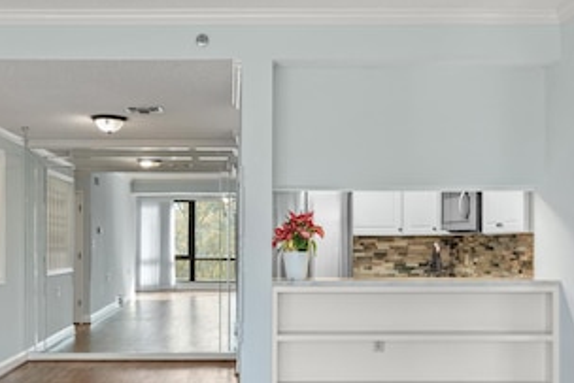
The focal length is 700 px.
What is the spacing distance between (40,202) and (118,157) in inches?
39.9

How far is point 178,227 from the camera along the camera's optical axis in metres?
16.1

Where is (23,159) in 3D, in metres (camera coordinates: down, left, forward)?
(-0.35, 2.87, 7.55)

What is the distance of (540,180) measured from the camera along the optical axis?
4.77 meters

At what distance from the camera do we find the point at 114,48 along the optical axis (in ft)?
14.5

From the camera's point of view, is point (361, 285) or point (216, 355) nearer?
point (361, 285)

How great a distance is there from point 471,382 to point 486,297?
0.56m

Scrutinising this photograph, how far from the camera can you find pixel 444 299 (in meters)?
4.71

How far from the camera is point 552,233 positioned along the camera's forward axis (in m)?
4.62

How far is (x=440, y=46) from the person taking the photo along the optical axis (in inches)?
180

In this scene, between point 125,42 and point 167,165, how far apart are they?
4203mm

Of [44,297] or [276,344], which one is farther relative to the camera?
[44,297]

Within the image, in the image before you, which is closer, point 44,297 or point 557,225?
point 557,225

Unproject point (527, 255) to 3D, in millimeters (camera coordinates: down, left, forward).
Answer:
(473, -1736, 5209)

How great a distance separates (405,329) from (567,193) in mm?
1308

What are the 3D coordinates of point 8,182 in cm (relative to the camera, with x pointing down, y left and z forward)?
(-10, 288, 714)

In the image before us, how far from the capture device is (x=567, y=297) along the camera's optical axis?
4.43m

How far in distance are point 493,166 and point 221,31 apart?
1.99m

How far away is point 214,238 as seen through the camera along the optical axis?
16261 mm

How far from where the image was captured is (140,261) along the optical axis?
15.0 metres

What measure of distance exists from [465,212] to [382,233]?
0.68 m
